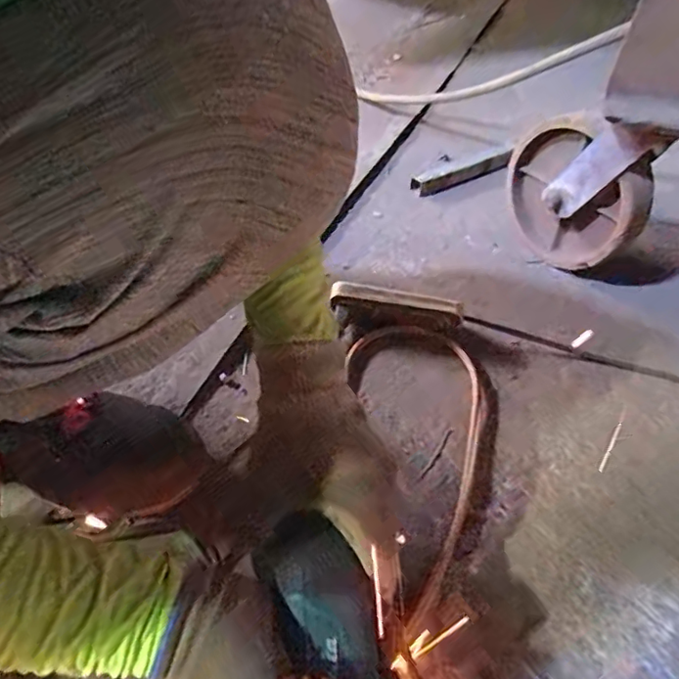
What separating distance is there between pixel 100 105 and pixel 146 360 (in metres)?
0.172

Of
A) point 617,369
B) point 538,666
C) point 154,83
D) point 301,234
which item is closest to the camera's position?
point 154,83

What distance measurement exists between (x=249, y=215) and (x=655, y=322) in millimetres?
659

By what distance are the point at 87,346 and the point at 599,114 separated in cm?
61.9

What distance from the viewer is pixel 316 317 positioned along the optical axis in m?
0.377

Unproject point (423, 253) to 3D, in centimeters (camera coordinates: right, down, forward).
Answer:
(12.0, -12.3, 78.0)

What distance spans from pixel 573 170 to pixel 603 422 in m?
0.322

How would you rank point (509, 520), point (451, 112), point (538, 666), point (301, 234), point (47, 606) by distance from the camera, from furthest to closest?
point (451, 112) → point (509, 520) → point (538, 666) → point (47, 606) → point (301, 234)

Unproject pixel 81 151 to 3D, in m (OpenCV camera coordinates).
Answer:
(-0.096, -0.070, 0.202)

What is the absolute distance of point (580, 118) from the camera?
66.5 centimetres

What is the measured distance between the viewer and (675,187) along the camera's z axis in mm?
1008

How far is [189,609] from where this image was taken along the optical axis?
12.00 inches

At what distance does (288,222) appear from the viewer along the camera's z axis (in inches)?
8.85

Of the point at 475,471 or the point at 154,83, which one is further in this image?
the point at 475,471

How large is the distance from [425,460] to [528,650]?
0.181m

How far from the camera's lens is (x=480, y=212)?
828 mm

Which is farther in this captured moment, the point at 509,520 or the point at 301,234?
the point at 509,520

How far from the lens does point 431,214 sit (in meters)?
0.849

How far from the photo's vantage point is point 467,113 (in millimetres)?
1126

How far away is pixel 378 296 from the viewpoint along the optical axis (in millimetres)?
631

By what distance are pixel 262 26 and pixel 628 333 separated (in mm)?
657

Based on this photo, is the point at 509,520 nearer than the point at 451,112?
Yes

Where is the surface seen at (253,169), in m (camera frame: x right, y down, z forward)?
(-0.032, -0.064, 0.204)
